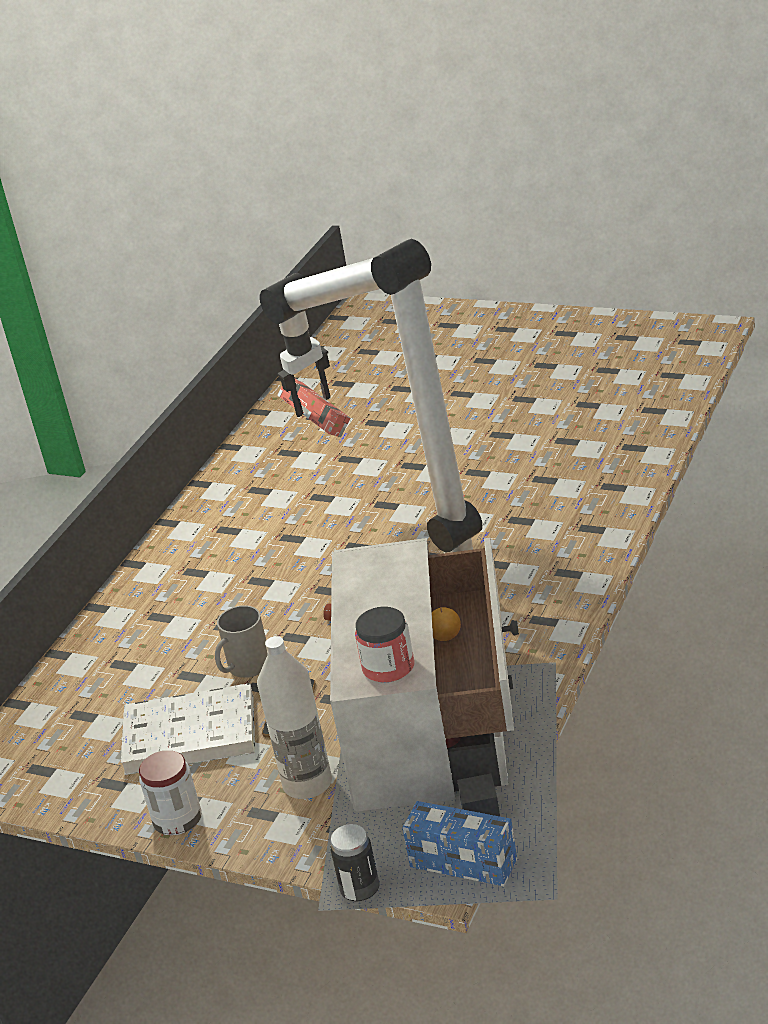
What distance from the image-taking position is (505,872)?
2812 millimetres

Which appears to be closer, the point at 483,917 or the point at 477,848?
the point at 477,848

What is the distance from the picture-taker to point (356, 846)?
9.094 ft

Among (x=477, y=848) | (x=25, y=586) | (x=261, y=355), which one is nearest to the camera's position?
(x=477, y=848)

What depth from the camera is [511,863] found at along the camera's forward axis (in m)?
2.834

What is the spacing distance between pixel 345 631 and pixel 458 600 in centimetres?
29.8

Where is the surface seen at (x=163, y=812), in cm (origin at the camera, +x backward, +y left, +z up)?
(-298.7, 37.1, -50.5)

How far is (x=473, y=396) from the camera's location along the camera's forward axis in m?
4.070

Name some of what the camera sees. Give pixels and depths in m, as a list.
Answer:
- mug (241, 641): 3.299 m
- box (318, 409): 3.459 m

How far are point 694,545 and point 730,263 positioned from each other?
107.5 centimetres

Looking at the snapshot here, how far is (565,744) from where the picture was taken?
419.7 centimetres

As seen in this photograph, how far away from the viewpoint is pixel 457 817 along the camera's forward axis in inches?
111.33

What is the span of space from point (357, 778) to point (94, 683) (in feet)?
2.242

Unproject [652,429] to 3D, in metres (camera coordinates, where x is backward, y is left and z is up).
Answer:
(-3.844, -0.581, 0.178)

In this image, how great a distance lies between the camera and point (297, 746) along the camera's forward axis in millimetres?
2983

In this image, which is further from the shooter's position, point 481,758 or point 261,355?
point 261,355

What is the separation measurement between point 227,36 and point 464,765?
2.623 metres

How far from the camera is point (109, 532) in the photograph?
144.63 inches
